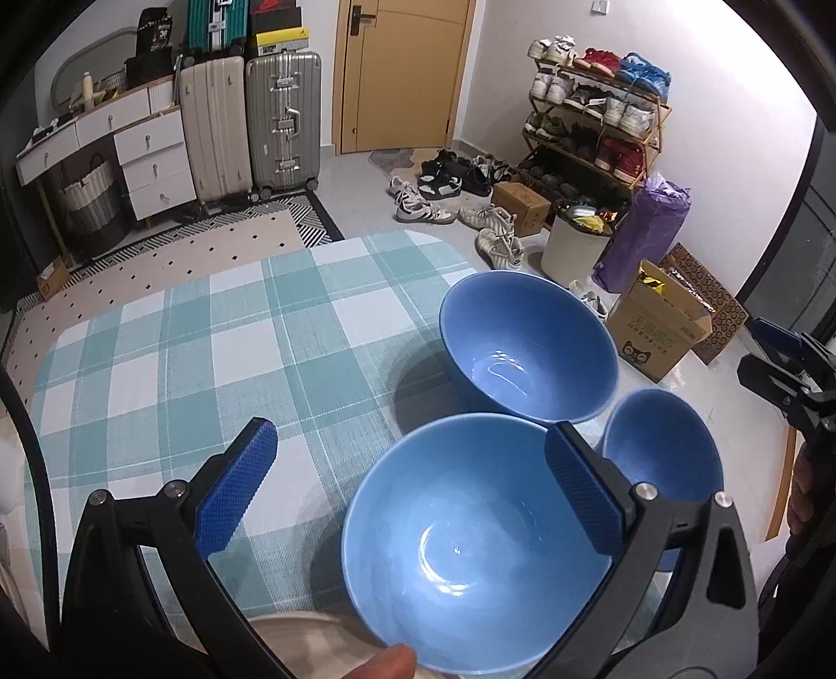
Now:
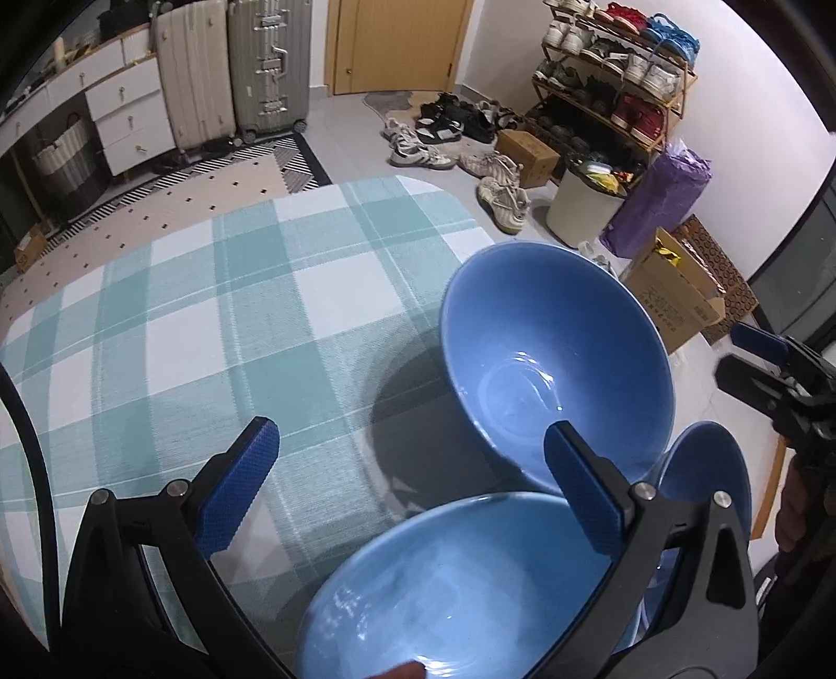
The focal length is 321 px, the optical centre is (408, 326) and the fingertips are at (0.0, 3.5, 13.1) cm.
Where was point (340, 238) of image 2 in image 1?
[365, 278]
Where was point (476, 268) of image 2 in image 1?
[461, 289]
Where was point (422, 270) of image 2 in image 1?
[428, 300]
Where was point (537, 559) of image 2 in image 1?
[525, 494]
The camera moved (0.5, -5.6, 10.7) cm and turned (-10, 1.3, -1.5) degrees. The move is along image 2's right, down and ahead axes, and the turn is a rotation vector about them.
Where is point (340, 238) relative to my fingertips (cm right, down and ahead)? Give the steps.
Same point in image 1: (365, 278)
Lens distortion: too large to triangulate
Depth ≈ 35.0 cm
Right of the camera ≈ -7.7 cm
Down from the camera ≈ -10.0 cm
Offset = (right, down, depth) - fingertips = (-7.7, -10.0, 35.0) - (0.0, 3.5, 13.1) = (-7.7, -13.5, 21.9) cm
Between the fingers? no
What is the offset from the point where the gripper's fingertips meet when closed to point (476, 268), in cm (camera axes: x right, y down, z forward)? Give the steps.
Same point in image 1: (461, 289)
Lens distortion: small
With the camera's turn undone = (461, 289) rotated by (10, -1.3, 1.5) degrees = (457, 232)
Parallax in y = 232 - 268 = -36 px
Pixels from centre = 232 - 326 = -94 px
Depth = (focal length · move down - pixels from centre · move ahead) / parallax = (321 · (-5.6) - (-94) · 10.7) / (-36) = (-1797.6 - (-1005.8)) / (-36) = -791.8 / (-36) = 22.0 cm
Right of the camera ≈ 4.8 cm
Down from the camera ≈ -4.0 cm
Offset = (right, down, depth) - fingertips = (4.8, -4.0, 22.0) - (0.0, 3.5, 13.1) = (4.8, -7.5, 8.9) cm
Between the fingers? no
